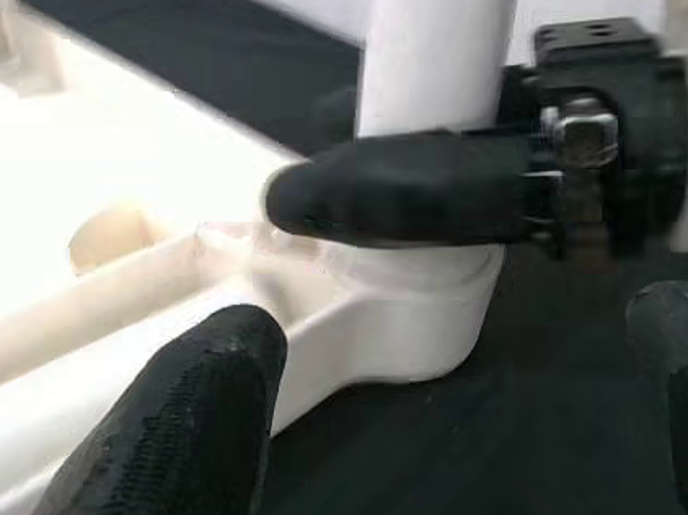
What depth does the camera see the point at (x=302, y=255) at? Answer: 22.5 cm
I'd like the distance from the camera to the point at (x=248, y=478). Answer: 8.0 cm
depth of the point at (x=346, y=20) Answer: 51.2 cm
Give me the depth of the point at (x=524, y=140). Answer: 16.3 cm
